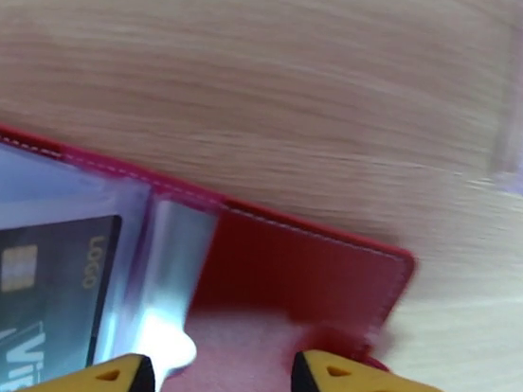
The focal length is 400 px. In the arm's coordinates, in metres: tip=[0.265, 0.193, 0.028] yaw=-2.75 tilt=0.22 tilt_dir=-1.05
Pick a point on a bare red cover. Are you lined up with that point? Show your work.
Bare red cover: at (279, 272)
Where the gripper would land: (228, 321)
Offset right in the image ~ 0.014 m
Offset up in the image ~ 0.017 m
Image right, in the arm's axes = (cos(yaw), sin(yaw)) = (cos(-2.75), sin(-2.75)) = (-0.924, -0.382)
Image up, in the arm's axes = (-sin(yaw), cos(yaw)) = (0.382, -0.924)
Move = offset right * image right + offset up * image up = 0.014 * (-0.924, -0.382) + 0.017 * (0.382, -0.924) = (-0.006, -0.021) m
Goal = tip + move = (0.265, 0.193) + (-0.006, -0.021) = (0.259, 0.172) m
Distance to move = sqrt((-0.006)**2 + (-0.021)**2) = 0.022 m
Lined up (within 0.02 m)? 0.022 >= 0.02, so no
